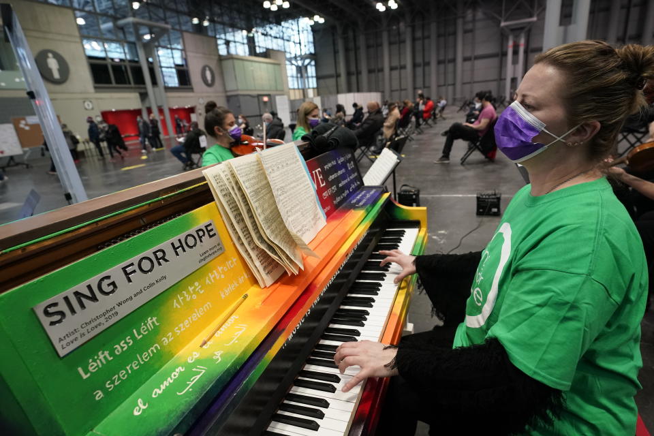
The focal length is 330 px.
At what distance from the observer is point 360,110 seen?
551 inches

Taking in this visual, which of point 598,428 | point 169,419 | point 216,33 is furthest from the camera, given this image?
point 216,33

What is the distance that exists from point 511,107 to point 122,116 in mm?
22684

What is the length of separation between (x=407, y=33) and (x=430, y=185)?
82.1 ft

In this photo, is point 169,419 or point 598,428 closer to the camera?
point 169,419

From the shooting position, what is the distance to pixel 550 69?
1004 mm

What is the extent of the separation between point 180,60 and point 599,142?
24.9 m

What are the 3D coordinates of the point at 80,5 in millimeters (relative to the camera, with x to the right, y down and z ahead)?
(-12142, -10463, 16516)

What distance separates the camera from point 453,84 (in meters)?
28.0

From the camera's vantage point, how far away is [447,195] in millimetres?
6227

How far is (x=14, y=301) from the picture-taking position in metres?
0.66

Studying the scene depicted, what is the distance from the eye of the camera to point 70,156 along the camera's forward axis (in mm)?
4355

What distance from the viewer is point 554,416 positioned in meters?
0.96

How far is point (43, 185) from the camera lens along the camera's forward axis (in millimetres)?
9750

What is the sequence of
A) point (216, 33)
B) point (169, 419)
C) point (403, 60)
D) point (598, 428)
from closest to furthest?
point (169, 419)
point (598, 428)
point (216, 33)
point (403, 60)

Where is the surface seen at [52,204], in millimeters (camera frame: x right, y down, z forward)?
(-6114, -296, 7469)

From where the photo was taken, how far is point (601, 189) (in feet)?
3.08

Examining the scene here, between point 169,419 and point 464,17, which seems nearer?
point 169,419

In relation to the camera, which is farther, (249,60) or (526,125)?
(249,60)

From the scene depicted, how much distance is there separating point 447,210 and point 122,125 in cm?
2037

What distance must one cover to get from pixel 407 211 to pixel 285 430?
1.72m

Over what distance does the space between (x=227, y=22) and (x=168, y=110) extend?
31.2ft

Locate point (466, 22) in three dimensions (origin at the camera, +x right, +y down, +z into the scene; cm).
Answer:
(1097, -1535, 2625)
